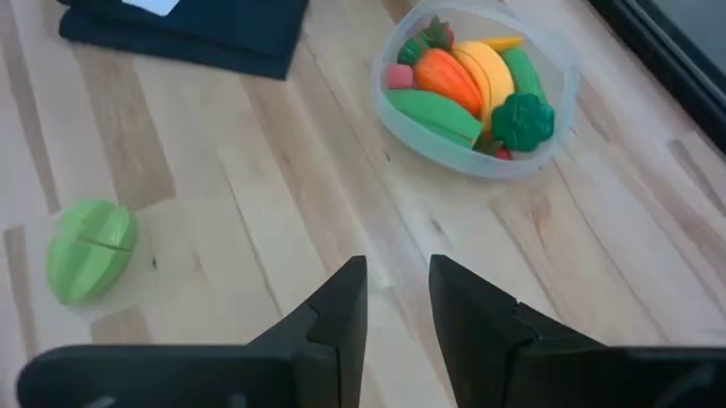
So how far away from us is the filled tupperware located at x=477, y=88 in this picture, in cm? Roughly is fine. 33 cm
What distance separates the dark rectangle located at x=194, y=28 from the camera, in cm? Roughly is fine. 36 cm
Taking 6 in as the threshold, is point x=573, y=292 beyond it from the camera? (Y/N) Y
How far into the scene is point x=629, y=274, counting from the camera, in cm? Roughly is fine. 32 cm
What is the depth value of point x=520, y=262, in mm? 314 mm
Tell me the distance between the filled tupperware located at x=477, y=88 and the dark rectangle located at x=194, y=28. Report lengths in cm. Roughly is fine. 28 cm
